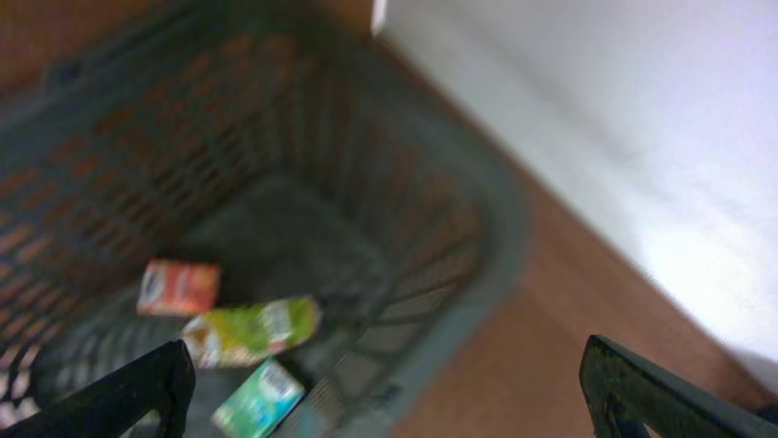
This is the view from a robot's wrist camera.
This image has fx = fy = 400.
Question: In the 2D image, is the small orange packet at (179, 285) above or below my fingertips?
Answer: Above

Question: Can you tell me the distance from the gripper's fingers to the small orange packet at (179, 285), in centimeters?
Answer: 40 cm

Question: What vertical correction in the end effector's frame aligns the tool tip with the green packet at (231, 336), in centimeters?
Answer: Down 21 cm

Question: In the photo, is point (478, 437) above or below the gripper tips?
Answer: Below

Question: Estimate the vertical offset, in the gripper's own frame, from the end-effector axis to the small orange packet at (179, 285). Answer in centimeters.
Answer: Down 18 cm

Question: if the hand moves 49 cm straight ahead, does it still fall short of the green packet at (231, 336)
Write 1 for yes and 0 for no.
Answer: 0

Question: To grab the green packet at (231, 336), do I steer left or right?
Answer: Left

